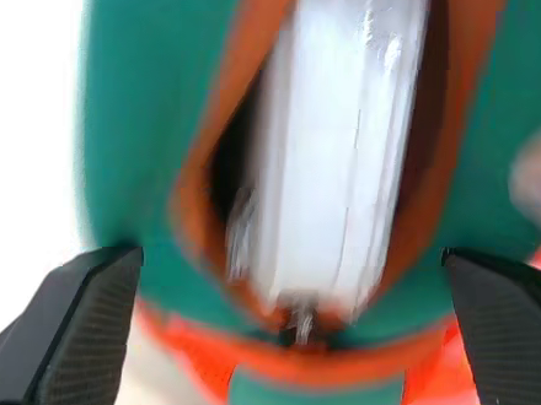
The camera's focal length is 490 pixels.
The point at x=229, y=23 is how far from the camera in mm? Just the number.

68

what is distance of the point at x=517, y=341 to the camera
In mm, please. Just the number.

75

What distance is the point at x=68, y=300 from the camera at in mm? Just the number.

68

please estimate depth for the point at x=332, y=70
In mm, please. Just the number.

75

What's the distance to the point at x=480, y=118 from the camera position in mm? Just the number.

78

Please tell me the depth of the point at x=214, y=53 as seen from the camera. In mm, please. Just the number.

71

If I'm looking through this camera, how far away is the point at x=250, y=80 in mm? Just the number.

77

